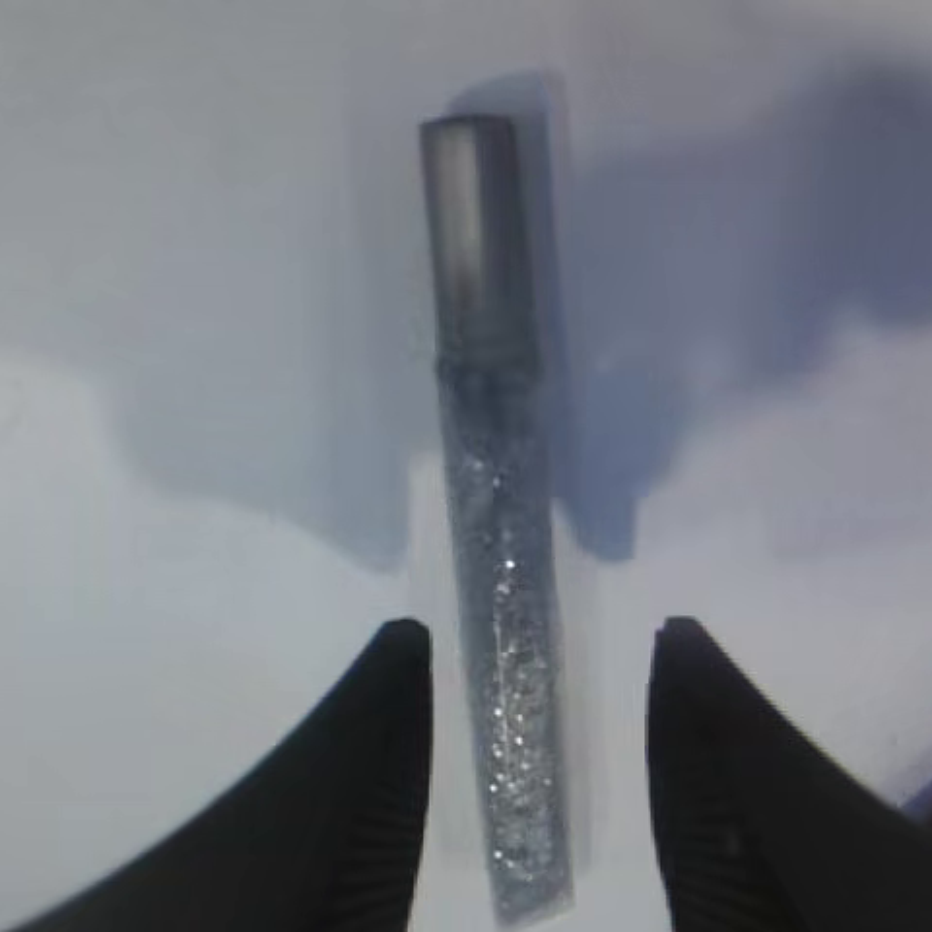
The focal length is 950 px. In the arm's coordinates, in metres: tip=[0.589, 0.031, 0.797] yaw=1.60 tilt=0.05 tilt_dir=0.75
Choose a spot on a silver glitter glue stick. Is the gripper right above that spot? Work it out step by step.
Silver glitter glue stick: pixel (496, 585)
Going straight down, the gripper lands at: (537, 594)
Gap right in the picture ≈ -0.006 m
Gap up in the picture ≈ 0.001 m
Picture right, in the arm's axes = (cos(yaw), sin(yaw)) = (cos(1.60), sin(1.60)) = (-0.029, 1.000)
Picture up, in the arm's axes = (-sin(yaw), cos(yaw)) = (-1.000, -0.029)
Move = gap right × picture right + gap up × picture up = -0.006 × (-0.029, 1.000) + 0.001 × (-1.000, -0.029) = (-0.001, -0.006) m
Goal = tip + move = (0.589, 0.031) + (-0.001, -0.006) = (0.588, 0.025) m
Length of the move = √((-0.001)² + (-0.006)²) = 0.006 m
Lined up (within 0.02 m)? 0.006 < 0.02, so yes
